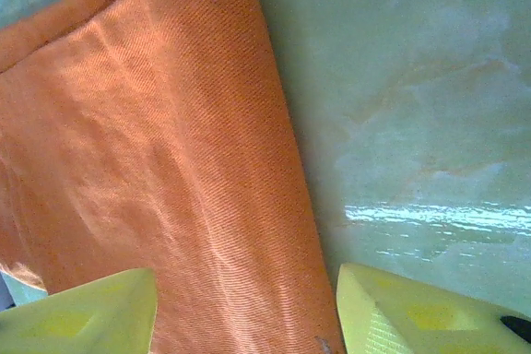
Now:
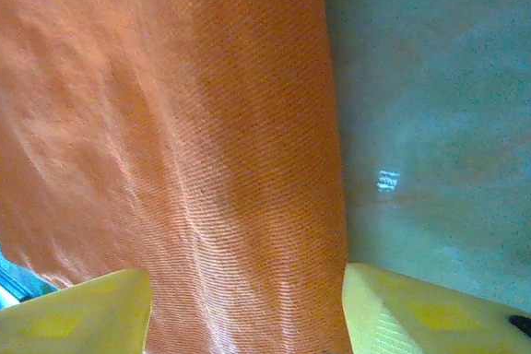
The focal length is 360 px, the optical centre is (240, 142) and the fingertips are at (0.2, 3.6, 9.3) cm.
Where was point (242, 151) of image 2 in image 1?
[246, 199]
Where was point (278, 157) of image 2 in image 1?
[268, 200]
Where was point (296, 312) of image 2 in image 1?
[292, 307]
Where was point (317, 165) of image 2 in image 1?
[294, 203]
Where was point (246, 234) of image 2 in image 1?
[253, 254]
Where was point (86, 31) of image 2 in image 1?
[133, 123]
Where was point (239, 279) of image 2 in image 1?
[252, 288]
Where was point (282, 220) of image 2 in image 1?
[275, 242]
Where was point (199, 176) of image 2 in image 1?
[219, 218]
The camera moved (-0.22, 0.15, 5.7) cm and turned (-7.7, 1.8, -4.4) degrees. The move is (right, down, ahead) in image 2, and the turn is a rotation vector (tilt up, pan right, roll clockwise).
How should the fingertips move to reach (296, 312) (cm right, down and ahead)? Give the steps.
In image 1: (292, 307)
Lens distortion: small
With the camera's turn undone = (292, 307) rotated by (7.7, -1.8, 4.4) degrees = (268, 254)
Parallax in y = 254 − 312 = -58 px
Pixels from centre = 254 − 142 = 112 px
Depth = (focal length × move down − pixels from centre × move ahead) / parallax = (360 × 0.15 − 112 × 5.7) / (-58) = (54 − 638.4) / (-58) = -584.4 / (-58) = 10.1 cm
Right of the camera = (x − centre x) × depth / focal length = (296 − 240) × 10.1 / 360 = 1.6 cm
Down from the camera = (y − centre y) × depth / focal length = (312 − 142) × 10.1 / 360 = 4.8 cm
From the fingertips = (right, down, depth) − fingertips = (1.6, 4.8, 10.1) − (0.2, 3.6, 9.3) = (1.4, 1.2, 0.8) cm
Is that point where the fingertips would close? maybe
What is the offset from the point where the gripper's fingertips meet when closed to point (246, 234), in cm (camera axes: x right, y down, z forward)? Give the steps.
In image 1: (253, 254)
Lens distortion: small
With the camera's turn undone = (253, 254) rotated by (7.7, -1.8, 4.4) degrees = (235, 203)
Parallax in y = 203 − 234 = -31 px
Pixels from centre = 203 − 142 = 61 px
Depth = (focal length × move down − pixels from centre × move ahead) / parallax = (360 × 0.15 − 61 × 5.7) / (-31) = (54 − 347.7) / (-31) = -293.7 / (-31) = 9.5 cm
Right of the camera = (x − centre x) × depth / focal length = (246 − 240) × 9.5 / 360 = 0.2 cm
Down from the camera = (y − centre y) × depth / focal length = (234 − 142) × 9.5 / 360 = 2.4 cm
From the fingertips = (right, down, depth) − fingertips = (0.2, 2.4, 9.5) − (0.2, 3.6, 9.3) = (0.0, -1.2, 0.2) cm
Is that point where the fingertips would close? maybe
